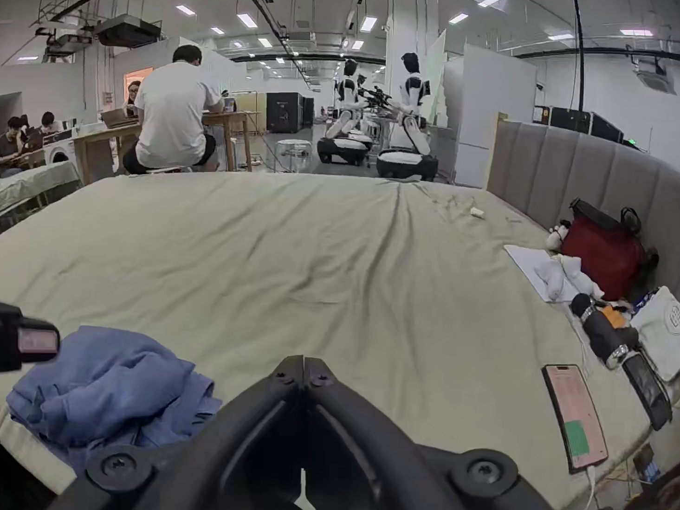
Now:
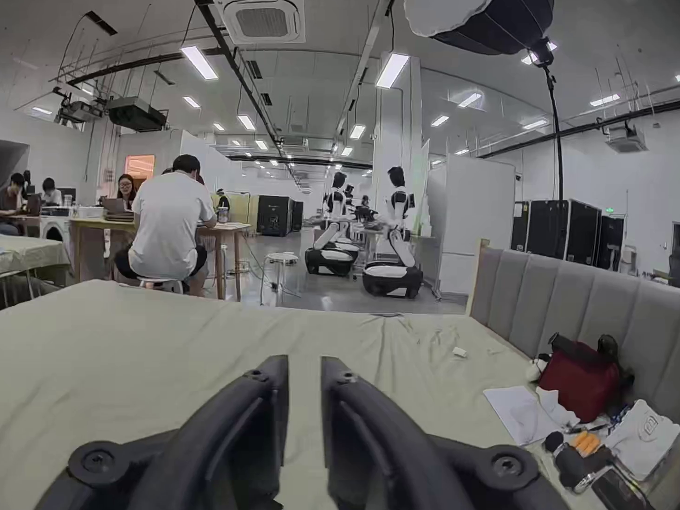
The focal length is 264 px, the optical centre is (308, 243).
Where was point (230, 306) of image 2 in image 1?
[240, 175]
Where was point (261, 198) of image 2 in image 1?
[269, 96]
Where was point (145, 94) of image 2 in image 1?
[134, 10]
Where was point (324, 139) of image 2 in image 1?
[333, 34]
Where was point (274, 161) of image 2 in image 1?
[280, 59]
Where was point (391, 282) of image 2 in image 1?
[405, 169]
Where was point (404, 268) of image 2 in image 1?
[420, 155]
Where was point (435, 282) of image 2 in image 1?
[450, 174]
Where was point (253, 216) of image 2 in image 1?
[262, 114]
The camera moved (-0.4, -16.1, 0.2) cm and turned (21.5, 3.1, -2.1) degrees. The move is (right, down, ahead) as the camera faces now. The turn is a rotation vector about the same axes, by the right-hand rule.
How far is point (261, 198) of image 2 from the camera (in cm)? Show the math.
Same point in image 1: (269, 96)
Lens distortion: too large to triangulate
Depth ≈ 809.1 cm
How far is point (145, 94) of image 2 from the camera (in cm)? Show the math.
Same point in image 1: (134, 10)
Lens distortion: too large to triangulate
Depth ≈ 604.2 cm
